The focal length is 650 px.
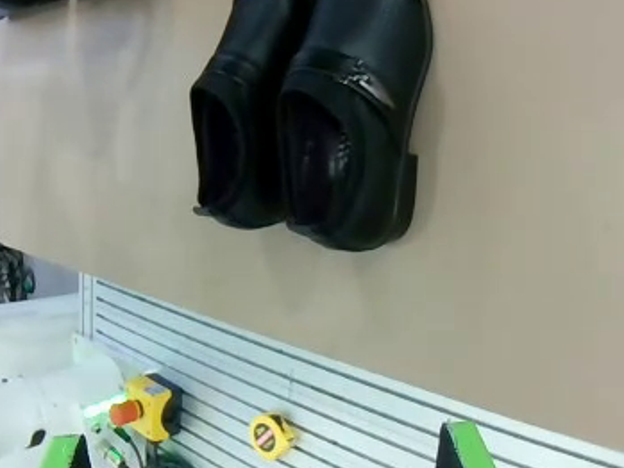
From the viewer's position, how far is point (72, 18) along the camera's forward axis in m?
0.82

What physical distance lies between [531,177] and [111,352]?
838 mm

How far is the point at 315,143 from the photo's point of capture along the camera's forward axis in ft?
1.53

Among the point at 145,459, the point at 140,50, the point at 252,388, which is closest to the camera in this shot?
the point at 140,50

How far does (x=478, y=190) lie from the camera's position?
1.544ft

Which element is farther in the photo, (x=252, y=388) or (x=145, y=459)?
(x=145, y=459)

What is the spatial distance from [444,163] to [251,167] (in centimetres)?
15.3

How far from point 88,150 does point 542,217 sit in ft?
1.96

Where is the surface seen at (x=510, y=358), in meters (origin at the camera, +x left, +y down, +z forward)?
(-0.149, 0.091, 0.463)

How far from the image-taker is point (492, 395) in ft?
1.55

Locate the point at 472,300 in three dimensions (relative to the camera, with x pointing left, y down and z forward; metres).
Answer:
(-0.122, 0.050, 0.480)

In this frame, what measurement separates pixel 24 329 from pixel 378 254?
5.964ft

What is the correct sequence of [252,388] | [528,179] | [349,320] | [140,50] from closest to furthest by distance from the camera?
1. [528,179]
2. [349,320]
3. [140,50]
4. [252,388]

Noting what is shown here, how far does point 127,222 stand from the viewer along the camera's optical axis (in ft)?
2.51

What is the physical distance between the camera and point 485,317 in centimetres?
47.5

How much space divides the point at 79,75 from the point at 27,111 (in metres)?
0.17

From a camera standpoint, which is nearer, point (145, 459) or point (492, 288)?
point (492, 288)

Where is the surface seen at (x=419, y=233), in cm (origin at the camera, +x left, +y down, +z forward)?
(-8.5, -0.1, 50.7)

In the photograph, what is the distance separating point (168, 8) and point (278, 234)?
295mm

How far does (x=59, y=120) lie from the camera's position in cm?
86.1

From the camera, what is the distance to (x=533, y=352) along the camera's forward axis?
0.45m

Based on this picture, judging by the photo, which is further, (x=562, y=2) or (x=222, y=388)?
(x=222, y=388)

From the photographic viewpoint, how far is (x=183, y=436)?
0.95m
